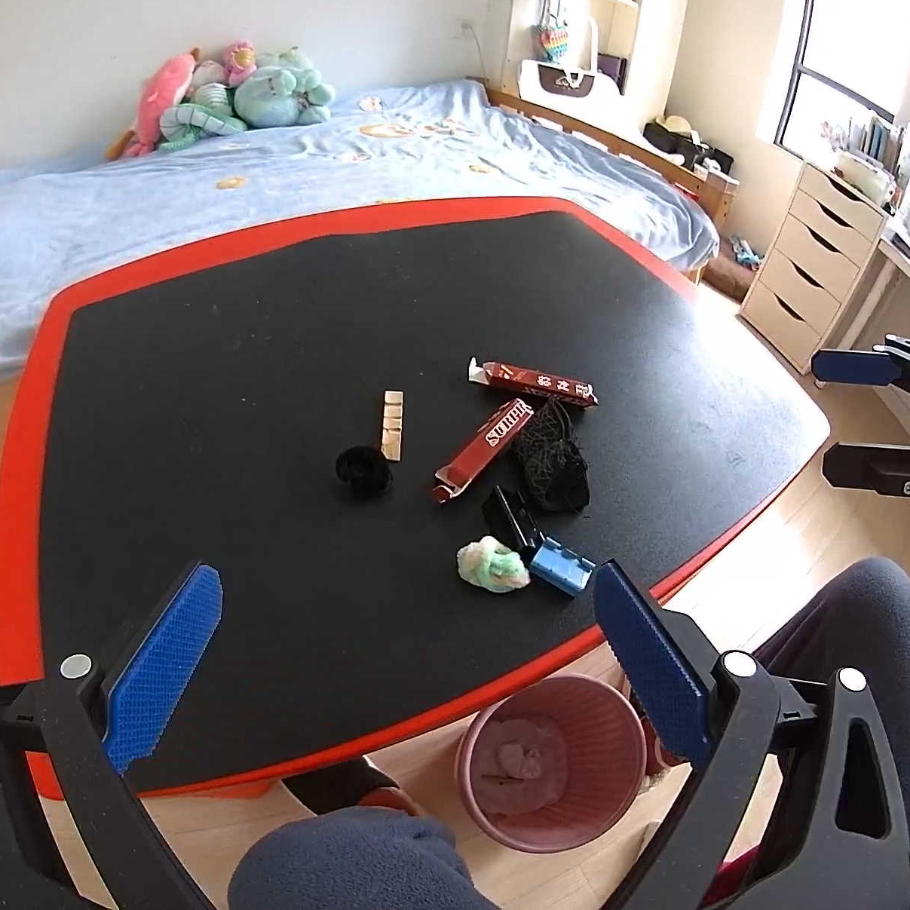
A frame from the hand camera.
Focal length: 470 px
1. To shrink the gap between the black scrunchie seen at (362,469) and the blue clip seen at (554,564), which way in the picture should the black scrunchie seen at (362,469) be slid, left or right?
Right.
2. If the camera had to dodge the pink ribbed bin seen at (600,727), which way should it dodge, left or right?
Left.
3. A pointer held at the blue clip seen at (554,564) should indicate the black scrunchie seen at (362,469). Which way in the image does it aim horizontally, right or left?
Left.
